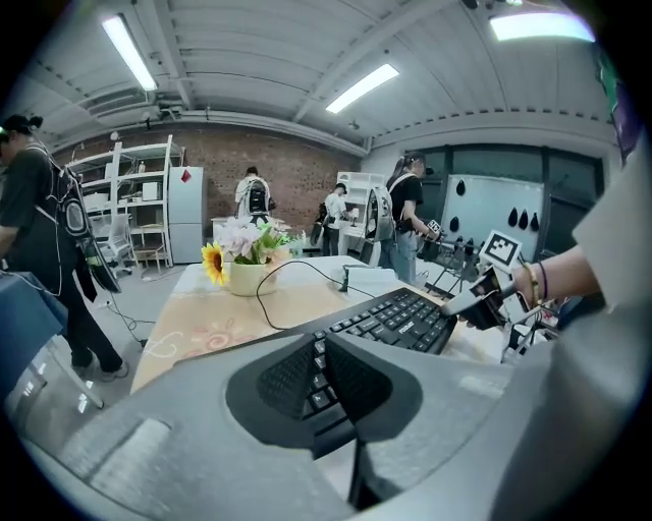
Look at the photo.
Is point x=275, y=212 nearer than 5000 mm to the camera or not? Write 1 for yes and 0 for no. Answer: 1
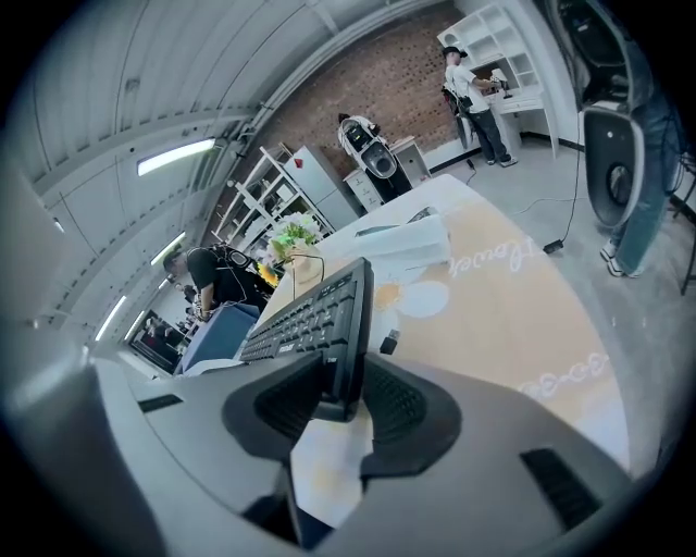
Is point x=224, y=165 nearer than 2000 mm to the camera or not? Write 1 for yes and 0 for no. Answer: 0
